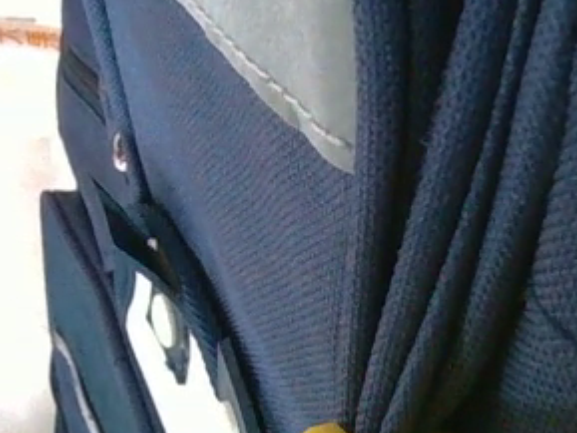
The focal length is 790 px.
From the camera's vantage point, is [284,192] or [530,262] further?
[284,192]

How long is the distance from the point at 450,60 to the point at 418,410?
36mm

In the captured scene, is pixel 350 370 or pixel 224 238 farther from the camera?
pixel 224 238

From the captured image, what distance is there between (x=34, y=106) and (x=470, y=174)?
0.457 meters

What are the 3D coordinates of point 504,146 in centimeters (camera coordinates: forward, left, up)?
(6.8, -1.9, 0.6)

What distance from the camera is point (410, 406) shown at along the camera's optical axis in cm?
8.1

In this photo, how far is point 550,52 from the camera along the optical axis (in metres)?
0.062

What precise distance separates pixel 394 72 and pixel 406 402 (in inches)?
1.32

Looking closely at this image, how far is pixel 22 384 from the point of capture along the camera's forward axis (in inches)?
28.52

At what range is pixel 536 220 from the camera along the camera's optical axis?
0.223 ft

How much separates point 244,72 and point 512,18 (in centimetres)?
4.5

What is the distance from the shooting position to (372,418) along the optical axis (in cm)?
8.4

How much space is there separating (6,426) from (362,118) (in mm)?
706

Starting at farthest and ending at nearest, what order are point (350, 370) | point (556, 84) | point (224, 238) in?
point (224, 238), point (350, 370), point (556, 84)

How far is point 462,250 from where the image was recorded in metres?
0.073

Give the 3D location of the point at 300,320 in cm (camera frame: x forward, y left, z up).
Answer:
(10.6, -0.2, -1.4)

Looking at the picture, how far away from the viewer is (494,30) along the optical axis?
0.217ft

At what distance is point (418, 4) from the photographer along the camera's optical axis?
7.1cm

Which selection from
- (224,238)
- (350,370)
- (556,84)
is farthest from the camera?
(224,238)

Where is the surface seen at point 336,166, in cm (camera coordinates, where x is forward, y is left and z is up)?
(8.6, -0.5, 0.6)

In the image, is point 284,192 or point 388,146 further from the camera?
point 284,192

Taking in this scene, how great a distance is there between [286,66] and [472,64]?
0.097 feet

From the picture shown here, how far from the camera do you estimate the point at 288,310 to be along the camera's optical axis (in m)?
0.111
